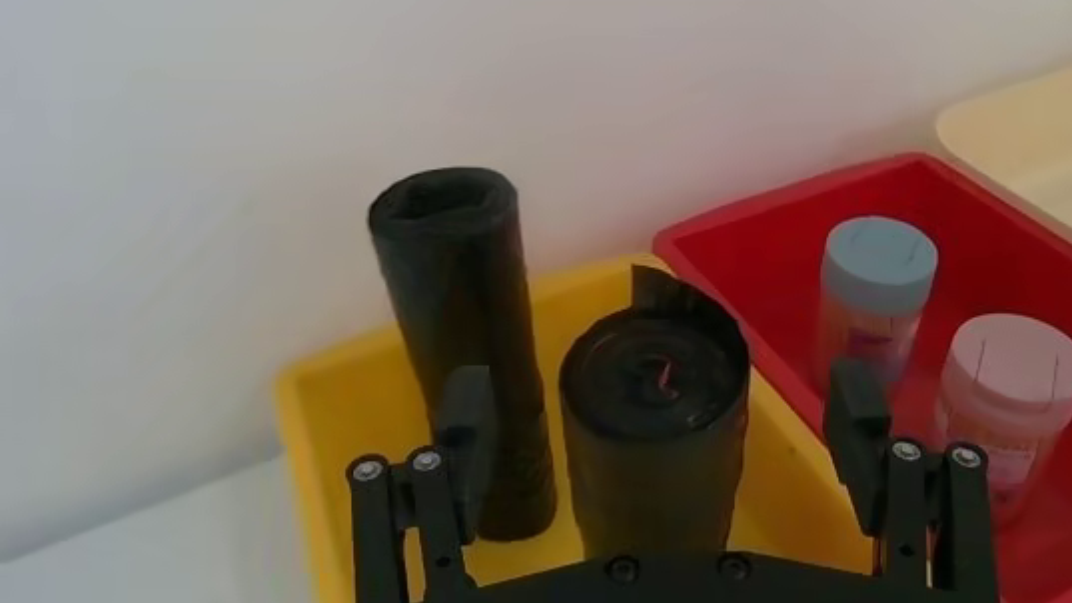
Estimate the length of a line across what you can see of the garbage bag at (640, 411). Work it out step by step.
True span ≈ 4.3 cm
Endpoints: (563, 414), (748, 407)
Apparent span = √((748 - 563)² + (414 - 407)²) = 185 px
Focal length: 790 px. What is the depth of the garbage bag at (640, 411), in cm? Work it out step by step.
Depth = focal length · true span / apparent span = 790 · 4.3 / 185 = 18.4 cm
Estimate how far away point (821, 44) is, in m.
0.429
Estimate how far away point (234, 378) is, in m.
0.337
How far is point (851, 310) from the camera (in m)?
0.353
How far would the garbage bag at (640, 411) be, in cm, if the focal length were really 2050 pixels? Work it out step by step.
Depth = focal length · true span / apparent span = 2050 · 4.3 / 185 = 47.6 cm
